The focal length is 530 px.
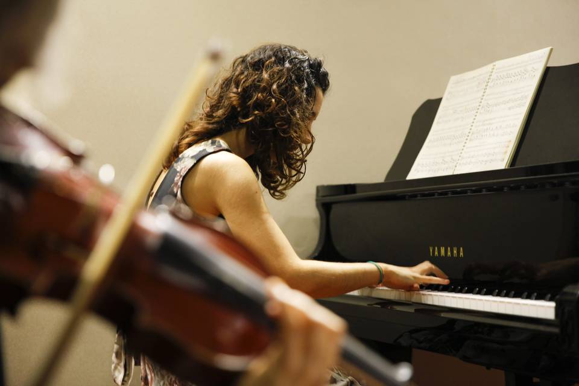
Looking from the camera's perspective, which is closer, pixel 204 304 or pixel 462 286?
pixel 204 304

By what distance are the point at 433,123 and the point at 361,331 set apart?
1.02 metres

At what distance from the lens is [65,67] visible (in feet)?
2.07

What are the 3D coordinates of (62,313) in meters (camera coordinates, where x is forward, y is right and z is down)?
(2.31, -0.99, 0.53)

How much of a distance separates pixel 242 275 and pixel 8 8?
358 mm

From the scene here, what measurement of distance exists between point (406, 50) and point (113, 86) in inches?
66.7

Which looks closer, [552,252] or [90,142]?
[552,252]

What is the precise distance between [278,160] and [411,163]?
89cm

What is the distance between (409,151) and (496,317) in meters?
1.08

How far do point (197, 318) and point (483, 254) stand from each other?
134cm

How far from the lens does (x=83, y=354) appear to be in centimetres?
231

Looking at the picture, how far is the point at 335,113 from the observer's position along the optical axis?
3.02m

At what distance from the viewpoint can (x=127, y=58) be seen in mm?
2455

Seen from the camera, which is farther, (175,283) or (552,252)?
(552,252)

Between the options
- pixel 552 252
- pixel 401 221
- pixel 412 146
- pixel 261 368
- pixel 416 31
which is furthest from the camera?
pixel 416 31

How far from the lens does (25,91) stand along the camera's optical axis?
2.02ft

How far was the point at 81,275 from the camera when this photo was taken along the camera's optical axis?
0.52m

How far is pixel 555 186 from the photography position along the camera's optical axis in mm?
1517

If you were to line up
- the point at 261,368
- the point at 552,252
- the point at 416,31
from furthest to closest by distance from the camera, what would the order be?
the point at 416,31
the point at 552,252
the point at 261,368

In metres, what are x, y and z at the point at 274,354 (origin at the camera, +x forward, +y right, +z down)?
(0.51, -0.01, 0.15)

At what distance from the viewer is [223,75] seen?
68.8 inches

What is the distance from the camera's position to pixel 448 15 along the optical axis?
3.18 metres

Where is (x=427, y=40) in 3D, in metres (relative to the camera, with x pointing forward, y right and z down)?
(3.15, 0.82, -0.90)
